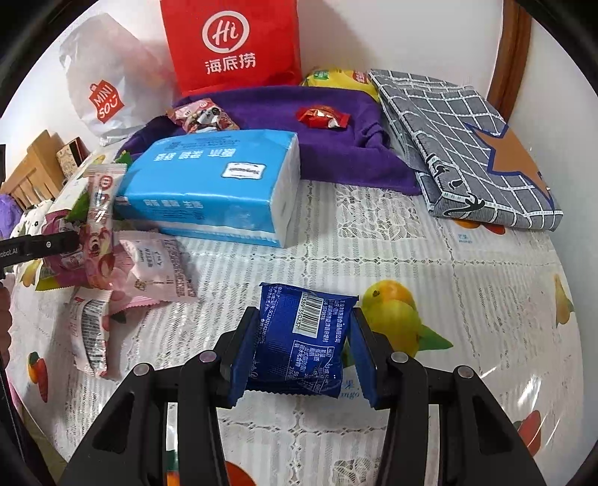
Which is nearer in depth, the blue snack packet at (303,340) or the pink packets at (153,269)?
A) the pink packets
B) the blue snack packet
Answer: B
From this vantage point, how far off is the spot at pixel (311,399)?
A) 11.4 cm
B) 19.7 cm
Answer: A
Tell me how far it is between the pink packets at (153,269) and the blue snack packet at (303,340).
A) 11.3 cm
B) 1.3 cm
C) 5.5 cm
D) 2.7 cm
Answer: A
Between the spot at pixel (359,312) and the spot at pixel (328,231), which is further from where the shot was taken?
A) the spot at pixel (328,231)
B) the spot at pixel (359,312)
Answer: A
Can you tell me which is farther away, the spot at pixel (274,242) or the spot at pixel (327,176)?
A) the spot at pixel (274,242)
B) the spot at pixel (327,176)
Answer: B
What distance separates the spot at pixel (240,77) from the camera?
A) 29.7 cm
B) 16.0 cm
C) 4.7 cm
D) 8.7 cm
Answer: A
